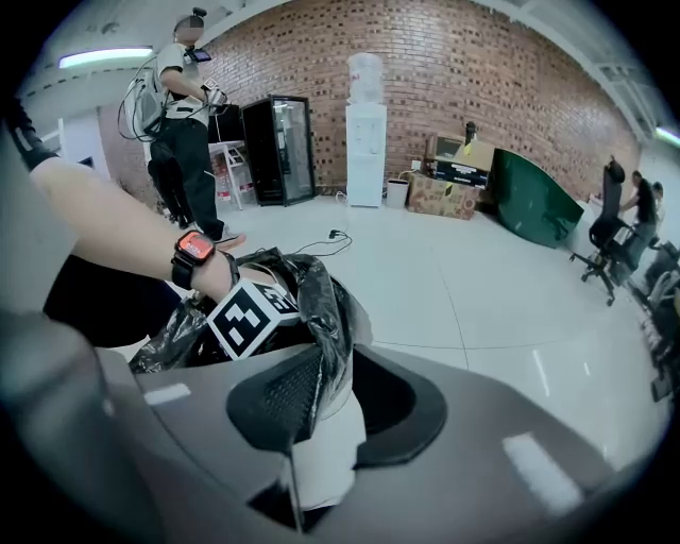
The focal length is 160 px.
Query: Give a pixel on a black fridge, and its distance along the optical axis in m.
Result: <282, 150>, 1.3m
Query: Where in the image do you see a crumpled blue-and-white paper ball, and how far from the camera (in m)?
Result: I don't see the crumpled blue-and-white paper ball anywhere in the frame.
